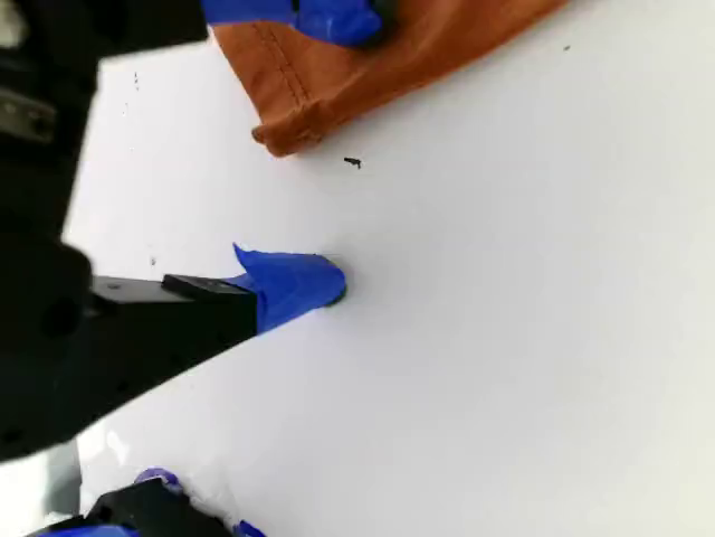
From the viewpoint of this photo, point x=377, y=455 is eight inches away.
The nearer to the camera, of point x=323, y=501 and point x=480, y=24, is point x=480, y=24.
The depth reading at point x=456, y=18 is seven inches.
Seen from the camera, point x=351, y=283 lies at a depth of eight inches.
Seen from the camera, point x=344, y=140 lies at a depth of eight inches.
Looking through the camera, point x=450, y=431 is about seven inches away.
